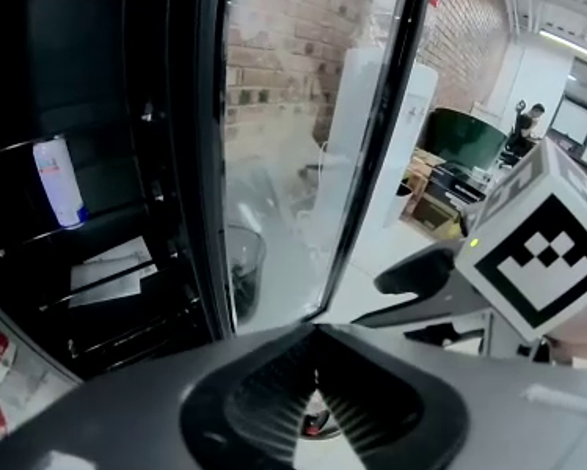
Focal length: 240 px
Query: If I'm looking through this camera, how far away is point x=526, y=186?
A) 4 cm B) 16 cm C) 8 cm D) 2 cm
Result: C)
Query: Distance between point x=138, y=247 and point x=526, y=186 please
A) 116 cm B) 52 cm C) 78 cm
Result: C)
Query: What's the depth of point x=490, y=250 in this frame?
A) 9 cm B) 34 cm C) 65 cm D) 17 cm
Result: A)
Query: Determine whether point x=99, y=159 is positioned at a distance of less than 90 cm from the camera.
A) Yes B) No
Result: A)
